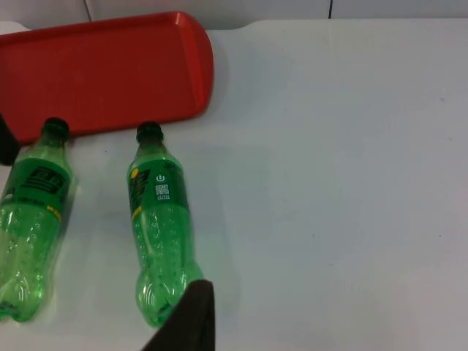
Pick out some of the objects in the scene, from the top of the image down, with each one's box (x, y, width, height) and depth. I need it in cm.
1. red tray: [0, 12, 214, 131]; 64.8 cm
2. green plastic bottle: [0, 118, 72, 204]; 43.6 cm
3. green plastic bottle: [127, 122, 76, 205]; 41.4 cm

